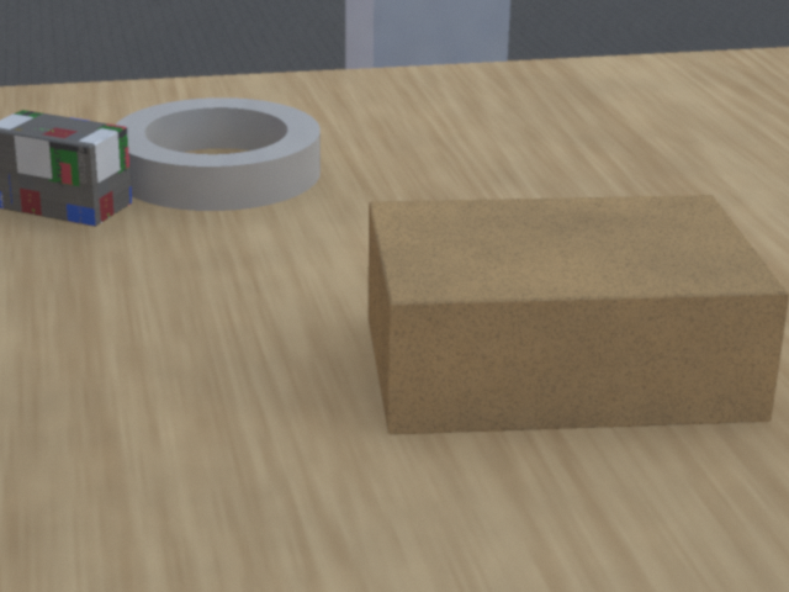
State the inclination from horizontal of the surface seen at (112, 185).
Approximately 90°.

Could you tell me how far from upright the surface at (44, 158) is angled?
Approximately 0°.

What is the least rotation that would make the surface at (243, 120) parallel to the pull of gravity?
Approximately 0°.

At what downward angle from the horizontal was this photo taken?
Approximately 26°.

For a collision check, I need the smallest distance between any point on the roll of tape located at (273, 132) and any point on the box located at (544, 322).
Approximately 13.9cm.

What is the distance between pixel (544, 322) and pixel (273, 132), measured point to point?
Approximately 31.9cm.

